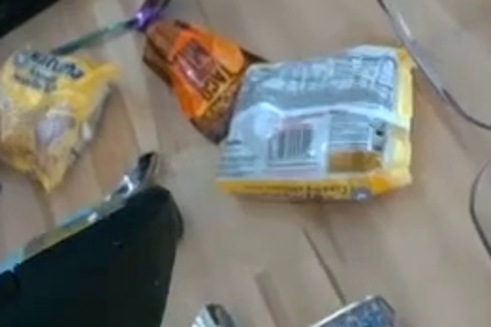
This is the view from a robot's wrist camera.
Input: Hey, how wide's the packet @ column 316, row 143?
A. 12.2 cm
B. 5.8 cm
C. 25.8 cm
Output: A
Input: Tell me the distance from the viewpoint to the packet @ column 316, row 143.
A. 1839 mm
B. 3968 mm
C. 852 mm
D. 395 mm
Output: D
